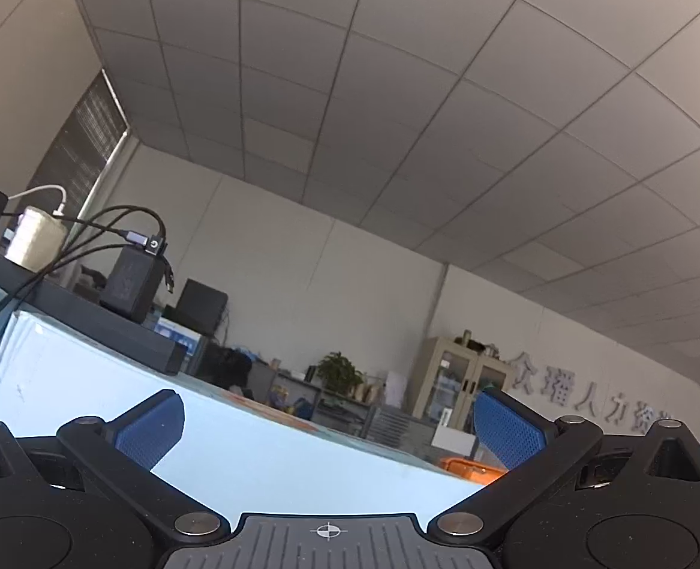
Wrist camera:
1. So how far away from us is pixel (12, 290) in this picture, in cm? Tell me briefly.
Measured from the camera, pixel (12, 290) is 33.5 cm away.
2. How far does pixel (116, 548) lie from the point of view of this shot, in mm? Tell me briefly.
Pixel (116, 548) has a depth from the camera of 49 mm.
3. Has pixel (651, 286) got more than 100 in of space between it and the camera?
yep
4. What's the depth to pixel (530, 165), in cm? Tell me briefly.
Measured from the camera, pixel (530, 165) is 244.2 cm away.
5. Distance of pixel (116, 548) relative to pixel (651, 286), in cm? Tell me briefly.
The straight-line distance between pixel (651, 286) and pixel (116, 548) is 394.5 cm.
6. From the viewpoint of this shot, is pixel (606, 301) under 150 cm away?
nope
